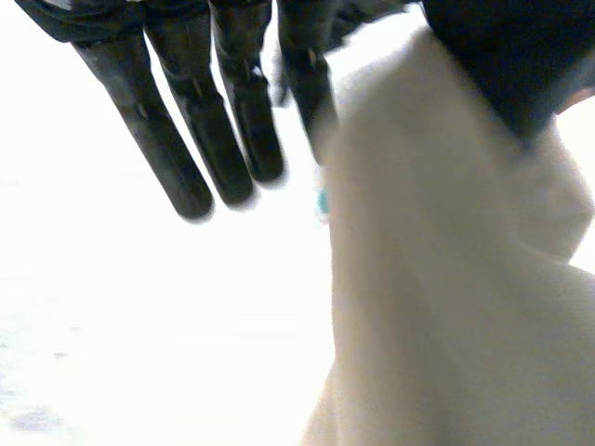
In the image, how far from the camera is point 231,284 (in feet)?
2.455

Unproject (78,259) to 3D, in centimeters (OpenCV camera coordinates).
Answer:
(-35.0, 5.3, 57.7)

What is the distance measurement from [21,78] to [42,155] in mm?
143

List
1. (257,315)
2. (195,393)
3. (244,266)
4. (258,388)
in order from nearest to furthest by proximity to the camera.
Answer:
(258,388) < (195,393) < (257,315) < (244,266)

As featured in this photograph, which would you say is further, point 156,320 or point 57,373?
point 156,320

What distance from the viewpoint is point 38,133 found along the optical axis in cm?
59.9

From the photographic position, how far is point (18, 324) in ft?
1.645

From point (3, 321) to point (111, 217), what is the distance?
21.4 cm

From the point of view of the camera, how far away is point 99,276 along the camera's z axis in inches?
23.19

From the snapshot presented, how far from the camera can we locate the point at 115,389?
0.552 meters

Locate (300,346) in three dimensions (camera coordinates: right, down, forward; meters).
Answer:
(0.003, 0.140, 0.424)

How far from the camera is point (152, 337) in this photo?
24.10 inches

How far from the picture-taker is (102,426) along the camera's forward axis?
0.526 metres

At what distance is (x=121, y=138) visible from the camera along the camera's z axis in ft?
2.273

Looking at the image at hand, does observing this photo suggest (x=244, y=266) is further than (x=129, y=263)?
Yes

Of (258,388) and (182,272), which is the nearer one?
(258,388)

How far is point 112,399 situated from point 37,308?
17.4 centimetres

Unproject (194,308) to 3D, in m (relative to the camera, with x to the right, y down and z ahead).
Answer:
(-0.193, 0.154, 0.678)

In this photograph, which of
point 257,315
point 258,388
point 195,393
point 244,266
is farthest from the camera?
point 244,266

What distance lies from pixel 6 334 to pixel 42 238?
144 mm

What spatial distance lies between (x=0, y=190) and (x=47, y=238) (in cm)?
9.4

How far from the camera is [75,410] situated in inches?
20.15

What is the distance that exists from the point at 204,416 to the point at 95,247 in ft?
1.129
